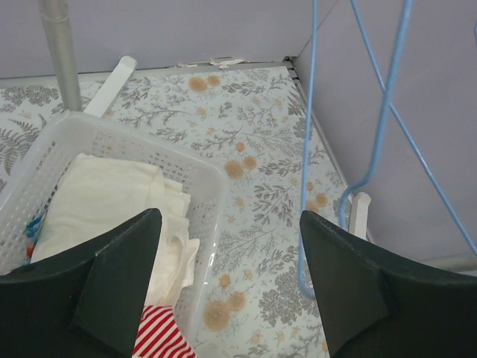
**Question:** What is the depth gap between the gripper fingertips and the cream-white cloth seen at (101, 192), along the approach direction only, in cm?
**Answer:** It's 17.9 cm.

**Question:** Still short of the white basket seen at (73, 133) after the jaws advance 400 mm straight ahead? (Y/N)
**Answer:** N

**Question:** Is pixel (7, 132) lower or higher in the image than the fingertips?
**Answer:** In the image, pixel (7, 132) appears higher than the fingertips.

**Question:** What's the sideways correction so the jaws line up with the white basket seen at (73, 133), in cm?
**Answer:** Best guess: 22.7 cm left.

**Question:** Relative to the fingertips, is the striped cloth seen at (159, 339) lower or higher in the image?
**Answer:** In the image, the striped cloth seen at (159, 339) appears lower than the fingertips.

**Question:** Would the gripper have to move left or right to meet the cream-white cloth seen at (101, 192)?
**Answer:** Pretty sure it's left.

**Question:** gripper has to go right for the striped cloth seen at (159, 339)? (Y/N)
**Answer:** N

